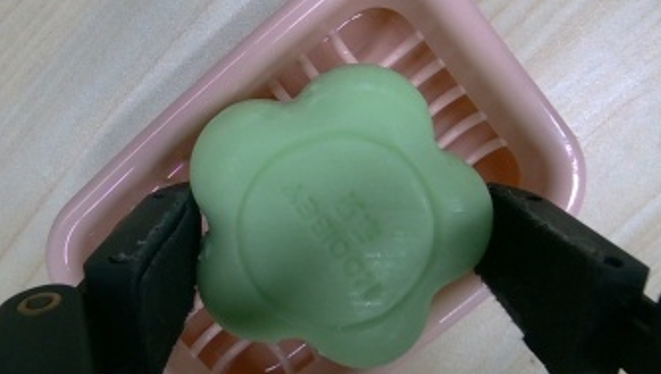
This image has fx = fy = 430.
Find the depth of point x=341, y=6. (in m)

0.101 metres

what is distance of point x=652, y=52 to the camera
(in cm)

13.4 centimetres

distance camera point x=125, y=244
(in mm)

68 millimetres

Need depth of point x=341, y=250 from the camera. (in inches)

3.0 inches

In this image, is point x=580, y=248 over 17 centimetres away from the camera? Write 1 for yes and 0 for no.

0

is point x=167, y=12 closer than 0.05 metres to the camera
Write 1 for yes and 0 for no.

0

